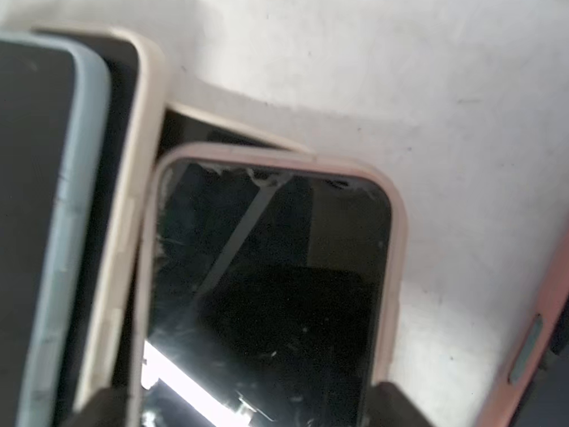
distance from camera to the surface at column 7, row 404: 0.128 meters
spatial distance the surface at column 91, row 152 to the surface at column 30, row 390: 0.078 meters
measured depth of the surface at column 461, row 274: 0.130 meters
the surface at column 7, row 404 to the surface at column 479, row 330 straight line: 0.161 meters
